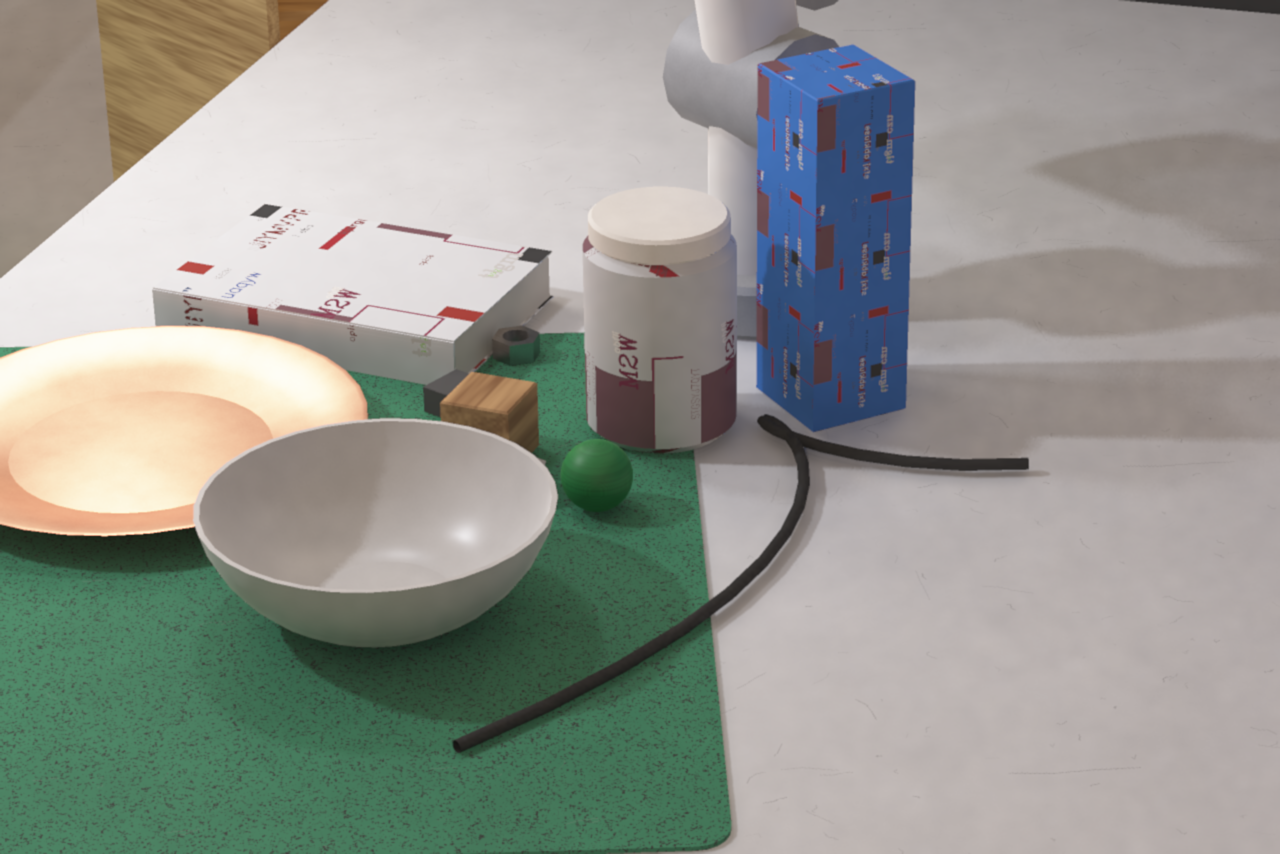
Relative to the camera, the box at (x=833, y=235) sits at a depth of 1.75 metres.
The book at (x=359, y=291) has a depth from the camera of 1.90 metres.
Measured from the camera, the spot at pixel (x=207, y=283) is 1.92 metres away.
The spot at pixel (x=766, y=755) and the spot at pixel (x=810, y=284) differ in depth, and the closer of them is the spot at pixel (x=766, y=755).
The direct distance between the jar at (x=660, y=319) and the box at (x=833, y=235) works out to 0.11 metres.
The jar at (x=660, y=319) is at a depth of 1.73 metres.
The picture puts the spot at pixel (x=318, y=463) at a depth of 1.68 metres.
